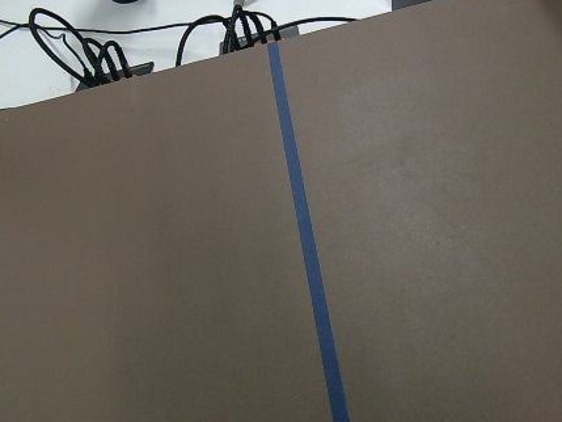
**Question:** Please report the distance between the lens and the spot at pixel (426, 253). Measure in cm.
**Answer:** Around 43.1 centimetres.

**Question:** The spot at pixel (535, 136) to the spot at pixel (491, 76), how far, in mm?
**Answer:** That's roughly 66 millimetres.

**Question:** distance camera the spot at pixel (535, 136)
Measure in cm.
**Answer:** The camera is 46.0 centimetres from the spot at pixel (535, 136).

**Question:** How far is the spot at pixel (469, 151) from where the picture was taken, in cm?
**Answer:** Roughly 46.4 centimetres from the viewpoint.

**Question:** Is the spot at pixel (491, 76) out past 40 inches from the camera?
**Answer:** no

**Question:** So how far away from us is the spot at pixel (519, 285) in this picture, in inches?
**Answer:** The depth is 16.1 inches.

